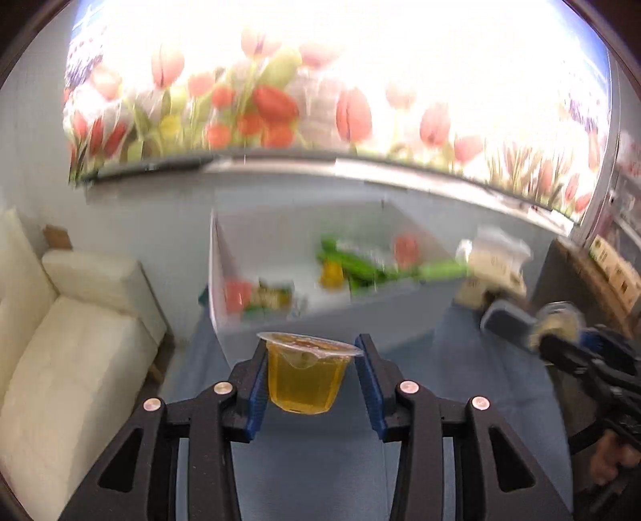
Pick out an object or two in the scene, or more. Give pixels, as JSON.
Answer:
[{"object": "foil lid", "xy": [312, 344]}]

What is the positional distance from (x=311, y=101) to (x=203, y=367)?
41.8cm

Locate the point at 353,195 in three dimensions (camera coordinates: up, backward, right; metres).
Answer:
(0.162, -0.468, 0.073)

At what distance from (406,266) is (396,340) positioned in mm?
99

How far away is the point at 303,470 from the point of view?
18.8cm

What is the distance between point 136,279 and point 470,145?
2.941 ft

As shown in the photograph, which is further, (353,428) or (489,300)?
(489,300)

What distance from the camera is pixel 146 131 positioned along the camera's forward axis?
334 mm

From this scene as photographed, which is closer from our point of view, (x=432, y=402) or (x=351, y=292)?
(x=432, y=402)

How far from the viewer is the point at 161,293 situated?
0.694 meters

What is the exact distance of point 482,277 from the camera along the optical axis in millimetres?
331

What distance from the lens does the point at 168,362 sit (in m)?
0.843

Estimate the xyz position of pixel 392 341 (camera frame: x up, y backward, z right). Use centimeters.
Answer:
(-8.1, -29.5, 9.7)

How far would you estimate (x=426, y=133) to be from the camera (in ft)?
1.120

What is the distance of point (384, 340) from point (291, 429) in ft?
0.495

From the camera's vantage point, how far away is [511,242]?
0.304 meters

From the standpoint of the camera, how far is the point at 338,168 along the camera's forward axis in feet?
1.555

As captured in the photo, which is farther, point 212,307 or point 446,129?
point 446,129
